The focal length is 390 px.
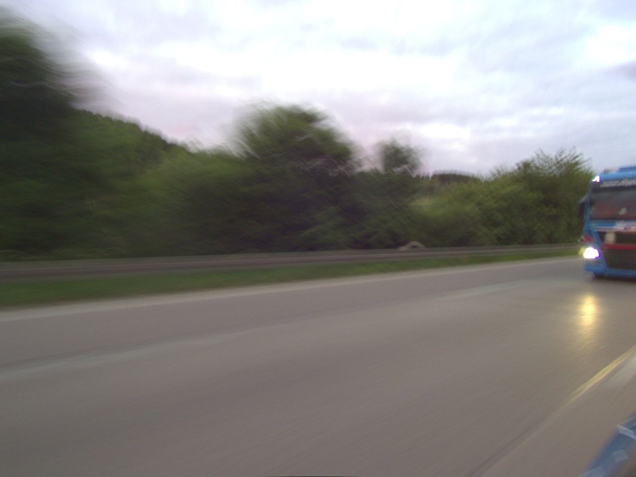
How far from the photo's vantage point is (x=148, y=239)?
13.6m

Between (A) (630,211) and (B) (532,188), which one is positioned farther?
(B) (532,188)

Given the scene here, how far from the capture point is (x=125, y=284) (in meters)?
8.93

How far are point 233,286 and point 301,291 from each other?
1922 millimetres

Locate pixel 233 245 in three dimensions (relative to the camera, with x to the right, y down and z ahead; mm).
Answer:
(-3772, 277, 17609)

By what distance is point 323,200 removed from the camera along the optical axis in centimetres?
1867

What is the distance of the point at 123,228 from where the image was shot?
1410 centimetres

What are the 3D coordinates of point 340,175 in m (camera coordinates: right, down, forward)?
(1.24, -3.33, 21.71)

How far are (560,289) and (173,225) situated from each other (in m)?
12.6

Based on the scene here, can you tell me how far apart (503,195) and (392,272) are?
20.0 meters

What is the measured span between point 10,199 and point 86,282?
408 cm

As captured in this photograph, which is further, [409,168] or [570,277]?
[409,168]

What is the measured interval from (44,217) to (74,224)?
1023 millimetres

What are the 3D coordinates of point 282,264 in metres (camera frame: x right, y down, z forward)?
(-1.08, 0.77, 12.13)

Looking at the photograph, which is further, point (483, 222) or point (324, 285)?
point (483, 222)

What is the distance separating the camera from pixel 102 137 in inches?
524

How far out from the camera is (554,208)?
36783 millimetres

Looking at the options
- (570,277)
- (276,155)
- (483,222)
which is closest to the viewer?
(570,277)

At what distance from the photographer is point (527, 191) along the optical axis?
3420 centimetres

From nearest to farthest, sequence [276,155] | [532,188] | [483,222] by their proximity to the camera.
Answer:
[276,155], [483,222], [532,188]

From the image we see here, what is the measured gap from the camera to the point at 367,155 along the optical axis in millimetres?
22750

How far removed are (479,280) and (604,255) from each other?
449 cm

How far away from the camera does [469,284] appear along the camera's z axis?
11476 millimetres
